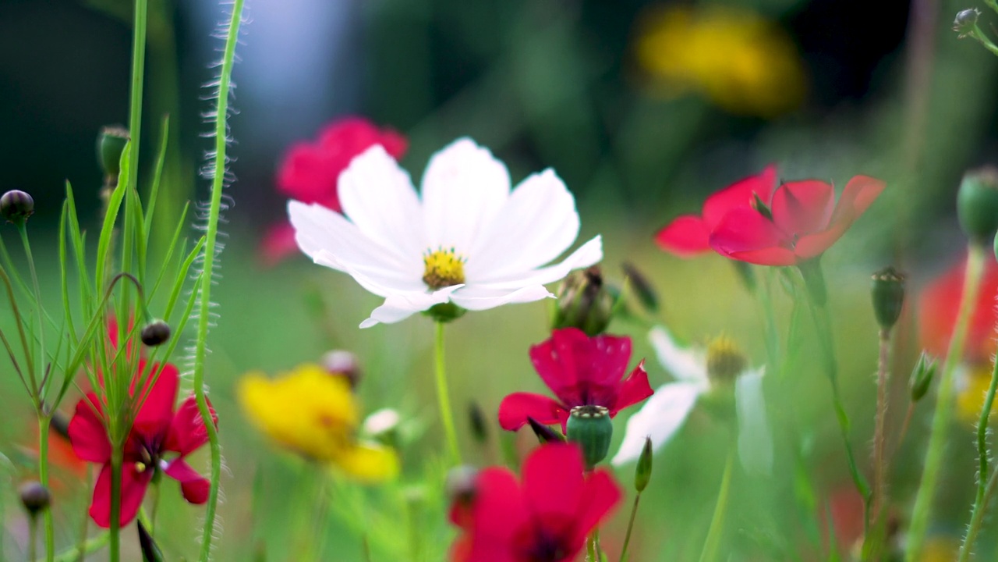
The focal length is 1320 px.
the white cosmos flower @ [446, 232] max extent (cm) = 7
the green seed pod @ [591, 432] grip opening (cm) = 1
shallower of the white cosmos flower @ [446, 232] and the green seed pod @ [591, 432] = green seed pod
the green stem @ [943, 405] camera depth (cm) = 28
